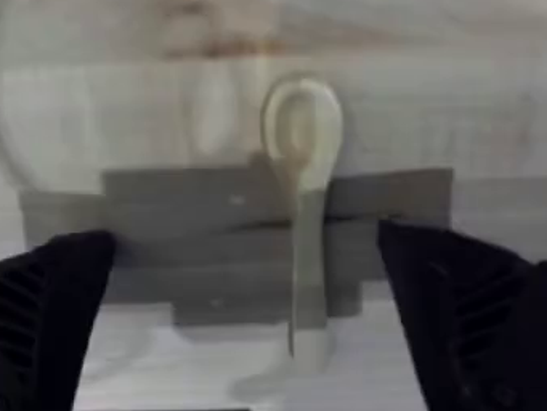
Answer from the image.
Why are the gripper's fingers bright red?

They aren't red; the gripper's fingers are black.

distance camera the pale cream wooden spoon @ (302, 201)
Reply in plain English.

I'd say 20.1 centimeters.

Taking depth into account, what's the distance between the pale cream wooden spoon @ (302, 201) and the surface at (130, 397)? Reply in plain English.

Around 10.8 centimeters, point to point.

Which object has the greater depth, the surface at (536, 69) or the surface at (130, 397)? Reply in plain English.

the surface at (130, 397)

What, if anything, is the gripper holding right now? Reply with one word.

Nothing

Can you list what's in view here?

A spoon, grey patches on a pale surface, black gripper fingers

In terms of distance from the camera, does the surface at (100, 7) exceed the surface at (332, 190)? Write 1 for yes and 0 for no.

0

